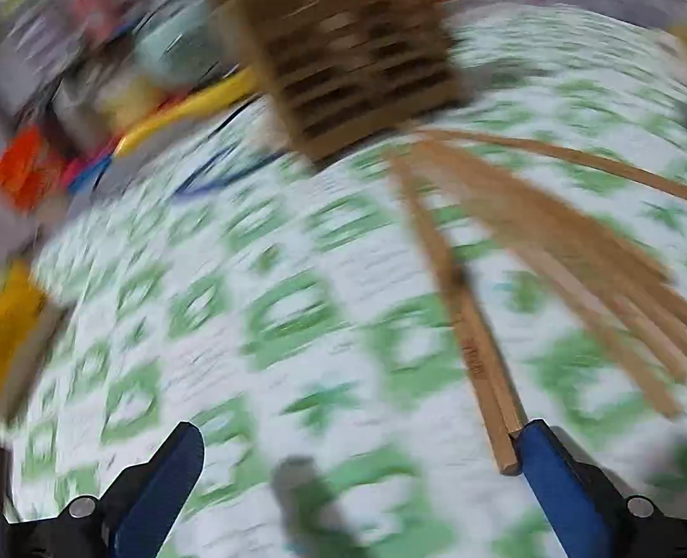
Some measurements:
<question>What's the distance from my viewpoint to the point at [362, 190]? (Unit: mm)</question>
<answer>Depth: 232mm.</answer>
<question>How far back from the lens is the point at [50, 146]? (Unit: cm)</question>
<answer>It's 72.2cm away.</answer>
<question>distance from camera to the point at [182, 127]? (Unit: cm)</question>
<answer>56.5cm from the camera.</answer>
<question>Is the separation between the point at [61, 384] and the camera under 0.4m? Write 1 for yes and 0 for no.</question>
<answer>1</answer>
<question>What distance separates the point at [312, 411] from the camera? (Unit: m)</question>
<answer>About 0.139m.</answer>
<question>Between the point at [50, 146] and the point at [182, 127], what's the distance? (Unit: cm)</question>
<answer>It comes to 49.6cm.</answer>
